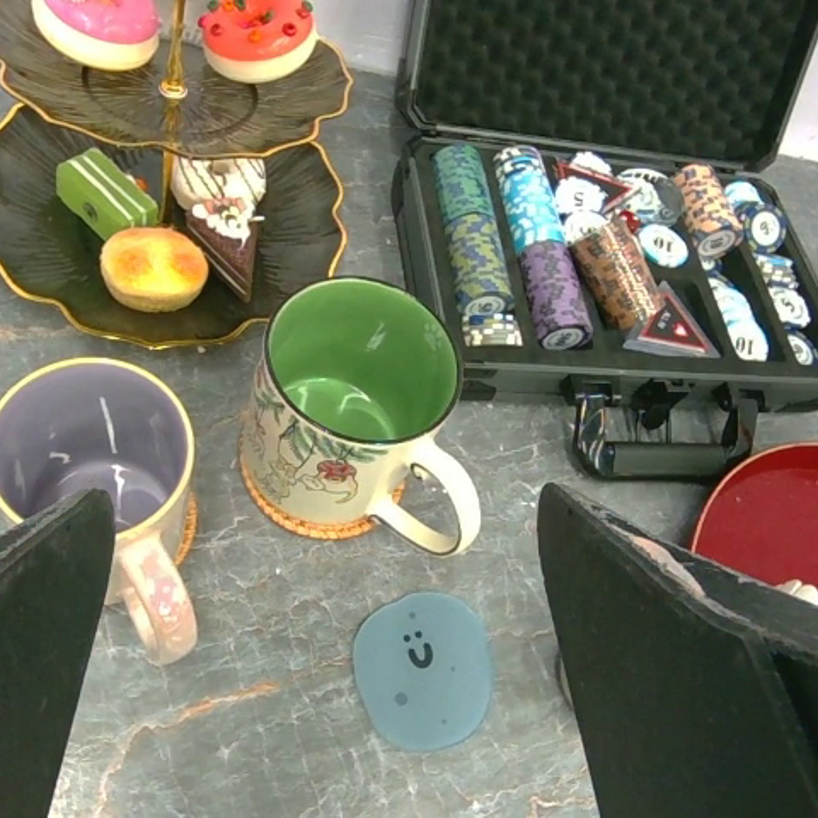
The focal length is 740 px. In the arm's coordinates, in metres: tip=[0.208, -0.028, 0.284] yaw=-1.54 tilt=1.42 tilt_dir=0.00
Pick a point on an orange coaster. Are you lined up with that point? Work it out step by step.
Orange coaster: at (312, 529)
Where the gripper would land if lowered straight down: (219, 711)
Gap right in the image ≈ 0.048 m
Gap up in the image ≈ 0.103 m
Image right, in the arm's axes = (cos(yaw), sin(yaw)) = (cos(-1.54), sin(-1.54)) = (0.031, -1.000)
Image up, in the arm's axes = (-sin(yaw), cos(yaw)) = (1.000, 0.031)
Move = gap right × image right + gap up × image up = 0.048 × (0.031, -1.000) + 0.103 × (1.000, 0.031) = (0.104, -0.045) m
Goal = tip + move = (0.208, -0.028) + (0.104, -0.045) = (0.312, -0.073) m
Distance to move = √(0.104² + (-0.045)²) = 0.113 m
Lined up (within 0.02 m)? 0.113 ≥ 0.02, so no
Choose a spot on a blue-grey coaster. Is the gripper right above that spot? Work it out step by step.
Blue-grey coaster: at (423, 643)
Where the gripper would land if lowered straight down: (219, 711)
Gap right in the image ≈ 0.114 m
Gap up in the image ≈ 0.040 m
Image right, in the arm's axes = (cos(yaw), sin(yaw)) = (cos(-1.54), sin(-1.54)) = (0.031, -1.000)
Image up, in the arm's axes = (-sin(yaw), cos(yaw)) = (1.000, 0.031)
Move = gap right × image right + gap up × image up = 0.114 × (0.031, -1.000) + 0.040 × (1.000, 0.031) = (0.044, -0.113) m
Goal = tip + move = (0.208, -0.028) + (0.044, -0.113) = (0.252, -0.141) m
Distance to move = √(0.044² + (-0.113)²) = 0.121 m
Lined up (within 0.02 m)? 0.121 ≥ 0.02, so no
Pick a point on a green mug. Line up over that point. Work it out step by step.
Green mug: at (358, 374)
Where the gripper would land if lowered straight down: (219, 711)
Gap right in the image ≈ 0.070 m
Gap up in the image ≈ 0.192 m
Image right, in the arm's axes = (cos(yaw), sin(yaw)) = (cos(-1.54), sin(-1.54)) = (0.031, -1.000)
Image up, in the arm's axes = (-sin(yaw), cos(yaw)) = (1.000, 0.031)
Move = gap right × image right + gap up × image up = 0.070 × (0.031, -1.000) + 0.192 × (1.000, 0.031) = (0.194, -0.064) m
Goal = tip + move = (0.208, -0.028) + (0.194, -0.064) = (0.402, -0.092) m
Distance to move = √(0.194² + (-0.064)²) = 0.204 m
Lined up already (within 0.02 m)? 0.204 ≥ 0.02, so no
